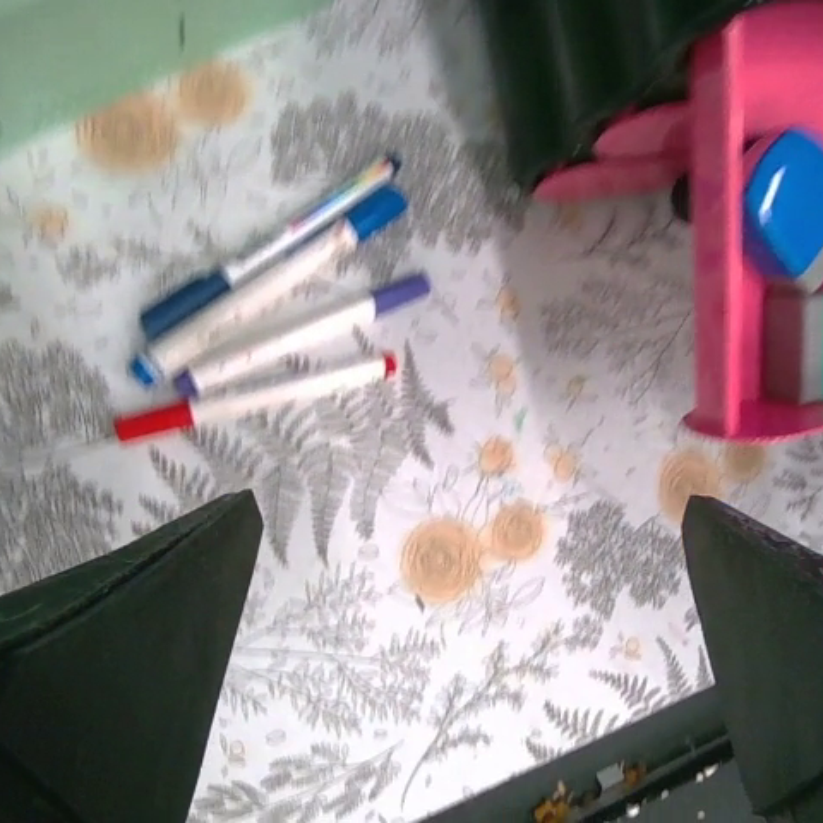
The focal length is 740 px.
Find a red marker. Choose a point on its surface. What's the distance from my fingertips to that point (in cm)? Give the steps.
Where the fingertips would meet: at (467, 512), depth: about 14.9 cm
Red marker: at (306, 386), depth: about 32.8 cm
Ahead = object depth - fingertip depth = 32.8 - 14.9 = 17.9 cm
Right of the fingertips: about -7.5 cm
Down from the fingertips: about -3.3 cm
Straight-line distance = sqrt(ahead^2 + right^2 + down^2) = sqrt(17.9^2 + (-7.5)^2 + (-3.3)^2) = 19.7 cm
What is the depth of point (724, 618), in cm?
12.5
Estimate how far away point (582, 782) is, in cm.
39.2
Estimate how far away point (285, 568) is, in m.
0.329
